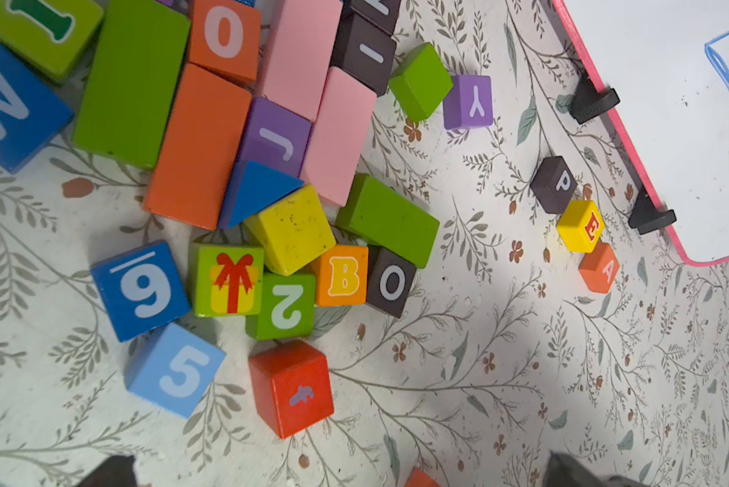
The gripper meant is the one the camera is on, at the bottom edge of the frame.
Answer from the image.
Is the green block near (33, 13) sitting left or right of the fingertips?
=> Left
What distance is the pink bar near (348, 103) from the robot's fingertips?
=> 16.8 cm
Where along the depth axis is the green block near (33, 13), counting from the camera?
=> 14.4 cm
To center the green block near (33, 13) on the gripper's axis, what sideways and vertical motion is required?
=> Left 10.6 cm and up 8.5 cm
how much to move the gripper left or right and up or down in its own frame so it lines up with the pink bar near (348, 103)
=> Left 0.1 cm and up 4.5 cm
